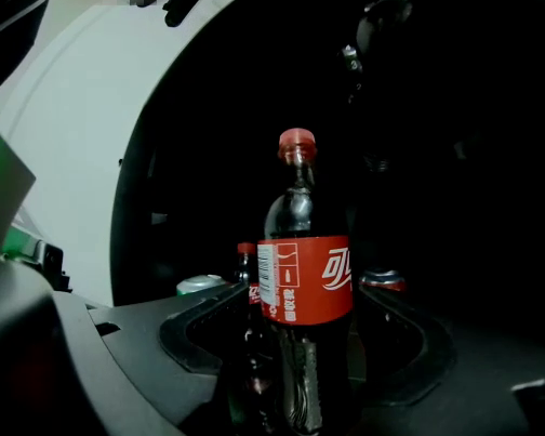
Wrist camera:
the spot at pixel (176, 280) z distance from camera:
212 mm
the spot at pixel (241, 275) camera range:
253 mm
more distant of the spot at pixel (185, 289) / the spot at pixel (381, 279):
the spot at pixel (185, 289)
measured depth of the spot at pixel (178, 324):
55 mm
